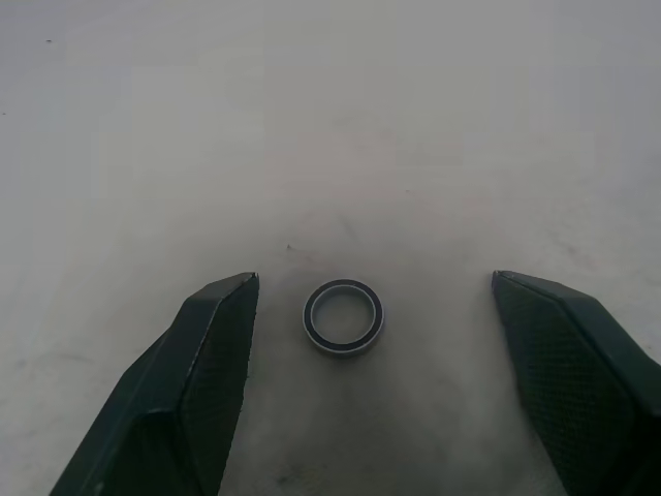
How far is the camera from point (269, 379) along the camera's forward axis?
9.8 centimetres

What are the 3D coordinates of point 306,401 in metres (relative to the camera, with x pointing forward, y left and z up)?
(0.094, 0.006, -0.036)

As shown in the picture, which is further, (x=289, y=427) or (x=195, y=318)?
(x=289, y=427)

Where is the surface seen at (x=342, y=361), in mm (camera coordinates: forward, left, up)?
(99, -3, -28)

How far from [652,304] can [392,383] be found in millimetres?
70

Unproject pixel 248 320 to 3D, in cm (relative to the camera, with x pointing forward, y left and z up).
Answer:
(8.6, 1.8, -1.6)

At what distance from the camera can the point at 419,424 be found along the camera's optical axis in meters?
0.090

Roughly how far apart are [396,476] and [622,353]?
5.0 cm

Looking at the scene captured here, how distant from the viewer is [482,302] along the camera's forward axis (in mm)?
105

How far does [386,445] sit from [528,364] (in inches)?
1.37

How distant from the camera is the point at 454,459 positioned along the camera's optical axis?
0.279 ft

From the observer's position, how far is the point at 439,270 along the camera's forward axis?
0.111 meters

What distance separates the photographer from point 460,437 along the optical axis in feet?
0.287

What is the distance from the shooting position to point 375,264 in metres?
0.113

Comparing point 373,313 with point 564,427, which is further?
point 373,313

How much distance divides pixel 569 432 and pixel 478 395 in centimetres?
2.5

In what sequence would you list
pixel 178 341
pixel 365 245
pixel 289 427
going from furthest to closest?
pixel 365 245 → pixel 289 427 → pixel 178 341

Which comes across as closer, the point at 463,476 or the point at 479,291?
the point at 463,476

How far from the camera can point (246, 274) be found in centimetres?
9.1

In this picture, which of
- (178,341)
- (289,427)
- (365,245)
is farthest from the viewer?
(365,245)

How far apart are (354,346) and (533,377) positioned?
0.039 meters

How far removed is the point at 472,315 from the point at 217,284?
6.4 centimetres

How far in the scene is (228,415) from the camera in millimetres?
75
